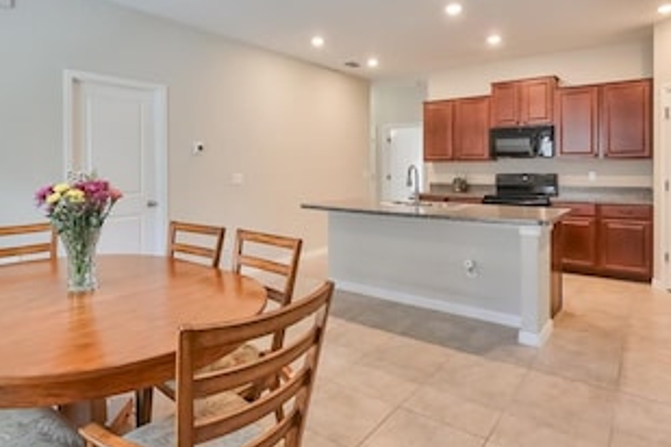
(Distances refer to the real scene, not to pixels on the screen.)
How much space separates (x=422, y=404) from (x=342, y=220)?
88.6 inches

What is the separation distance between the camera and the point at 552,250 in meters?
3.72

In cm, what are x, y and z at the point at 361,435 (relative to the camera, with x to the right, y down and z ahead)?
(10, 96, 229)

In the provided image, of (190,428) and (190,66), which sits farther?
(190,66)

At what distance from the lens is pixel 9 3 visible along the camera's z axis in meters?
3.01

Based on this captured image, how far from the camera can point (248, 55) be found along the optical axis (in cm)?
498

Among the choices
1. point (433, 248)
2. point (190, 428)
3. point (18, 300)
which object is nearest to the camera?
point (190, 428)

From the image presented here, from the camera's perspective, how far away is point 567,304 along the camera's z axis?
167 inches

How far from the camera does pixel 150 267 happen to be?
7.11ft

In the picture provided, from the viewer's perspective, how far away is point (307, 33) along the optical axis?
4.59m

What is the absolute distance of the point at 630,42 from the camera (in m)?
5.03

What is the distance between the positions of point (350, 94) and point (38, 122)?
4453 mm

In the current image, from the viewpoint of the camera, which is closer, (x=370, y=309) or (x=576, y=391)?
(x=576, y=391)

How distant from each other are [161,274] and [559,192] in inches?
199

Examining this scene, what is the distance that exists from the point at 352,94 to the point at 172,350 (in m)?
6.07

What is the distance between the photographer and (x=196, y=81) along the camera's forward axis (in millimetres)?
4449

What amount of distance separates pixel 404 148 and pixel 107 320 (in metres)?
6.69

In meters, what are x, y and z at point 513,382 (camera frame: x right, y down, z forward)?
(0.99, 0.87, 2.81)

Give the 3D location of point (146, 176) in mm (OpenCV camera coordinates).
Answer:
(-1801, -473, 4166)

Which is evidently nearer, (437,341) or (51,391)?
(51,391)

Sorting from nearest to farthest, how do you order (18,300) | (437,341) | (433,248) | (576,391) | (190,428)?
(190,428), (18,300), (576,391), (437,341), (433,248)

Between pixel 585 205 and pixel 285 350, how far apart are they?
494 cm

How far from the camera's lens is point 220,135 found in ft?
15.6
